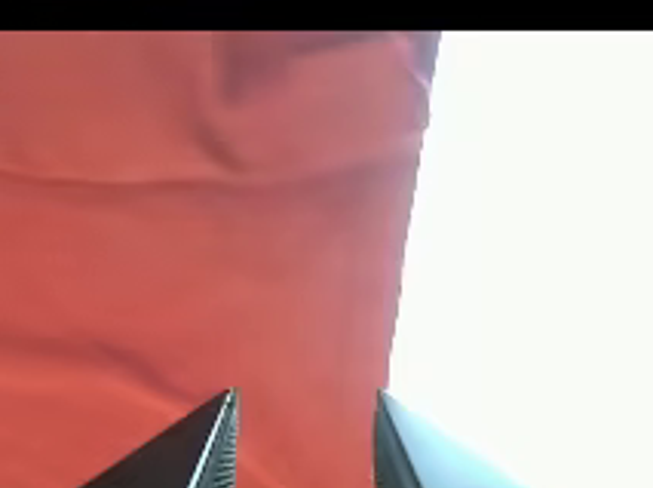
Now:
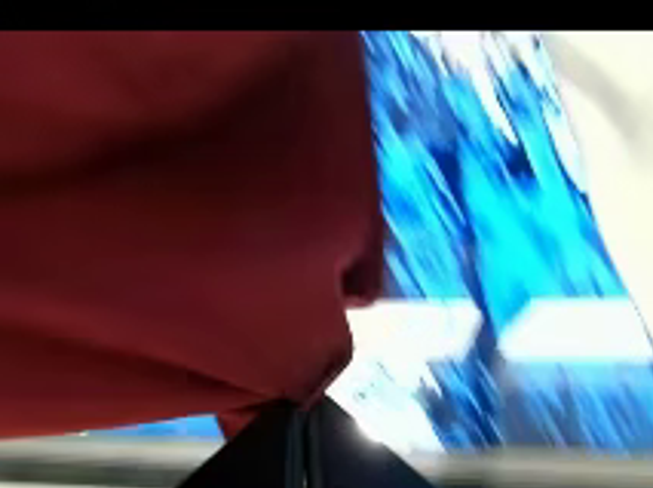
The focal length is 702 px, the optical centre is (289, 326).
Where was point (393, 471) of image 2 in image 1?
on the gripper
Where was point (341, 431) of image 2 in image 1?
on the gripper
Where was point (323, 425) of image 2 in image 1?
on the gripper
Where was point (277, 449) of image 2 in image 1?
on the gripper
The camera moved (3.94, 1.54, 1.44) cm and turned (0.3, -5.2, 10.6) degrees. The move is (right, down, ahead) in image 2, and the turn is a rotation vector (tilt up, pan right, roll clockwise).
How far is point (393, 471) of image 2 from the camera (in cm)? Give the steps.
Same point in image 1: it moves with the camera, so can't triangulate
Depth ~ 12.2 cm
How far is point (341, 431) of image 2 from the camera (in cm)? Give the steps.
Same point in image 1: it moves with the camera, so can't triangulate
Depth ~ 14.0 cm
